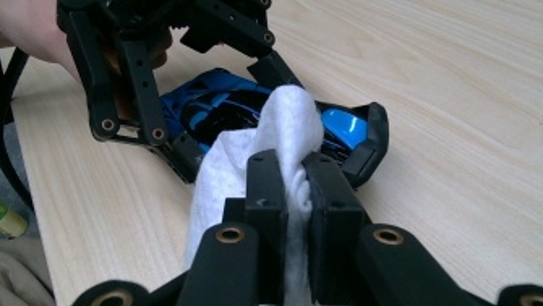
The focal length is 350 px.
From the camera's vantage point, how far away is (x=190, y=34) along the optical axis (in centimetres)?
20.1

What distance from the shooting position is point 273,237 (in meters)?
0.075

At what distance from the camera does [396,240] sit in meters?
0.068

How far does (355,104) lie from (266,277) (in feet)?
0.545

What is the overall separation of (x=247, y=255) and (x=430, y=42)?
0.796 ft

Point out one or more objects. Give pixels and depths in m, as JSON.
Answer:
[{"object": "white wet wipe", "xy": [266, 144], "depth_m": 0.112}]

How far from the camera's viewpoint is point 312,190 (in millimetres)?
88

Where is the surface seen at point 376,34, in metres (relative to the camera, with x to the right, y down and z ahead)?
(0.079, -0.089, 0.269)

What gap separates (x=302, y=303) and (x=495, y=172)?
0.141 m

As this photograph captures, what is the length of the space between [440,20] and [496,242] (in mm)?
181

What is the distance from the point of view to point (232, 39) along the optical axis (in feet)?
0.638

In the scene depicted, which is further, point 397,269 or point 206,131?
point 206,131

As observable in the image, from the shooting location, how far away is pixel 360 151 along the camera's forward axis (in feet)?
0.505

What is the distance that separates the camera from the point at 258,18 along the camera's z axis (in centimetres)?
20.7

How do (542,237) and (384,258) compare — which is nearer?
(384,258)

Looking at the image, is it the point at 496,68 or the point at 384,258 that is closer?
the point at 384,258

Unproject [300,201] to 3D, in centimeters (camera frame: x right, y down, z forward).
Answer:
(0.7, 1.2, 8.9)

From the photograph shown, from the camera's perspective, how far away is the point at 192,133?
18.8 centimetres
